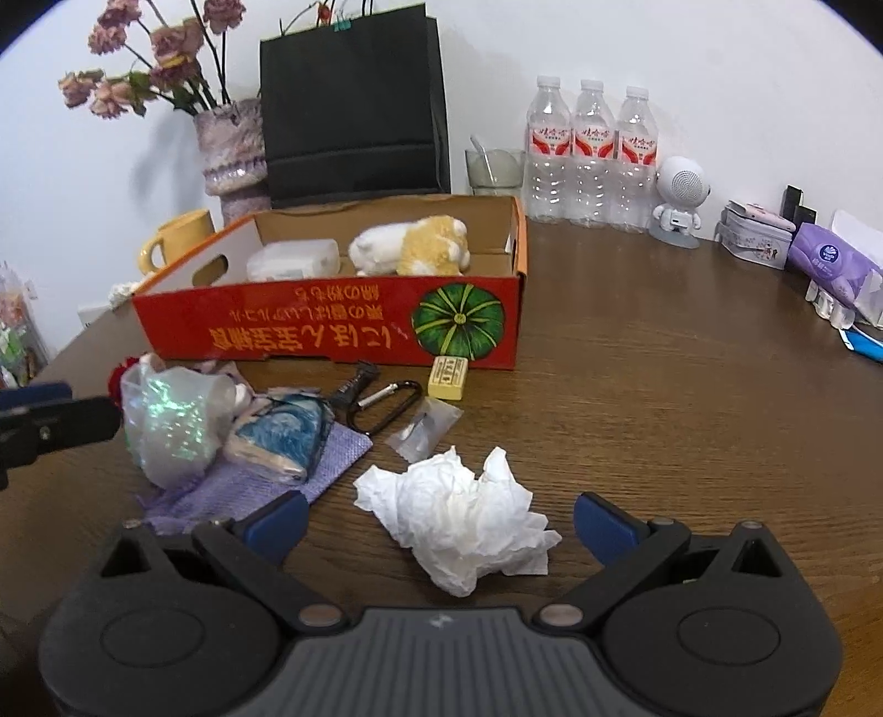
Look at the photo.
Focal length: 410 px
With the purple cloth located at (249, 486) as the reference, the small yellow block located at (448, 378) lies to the right in the picture.
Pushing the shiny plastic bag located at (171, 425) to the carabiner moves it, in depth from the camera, farther
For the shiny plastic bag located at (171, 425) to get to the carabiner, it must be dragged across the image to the right.
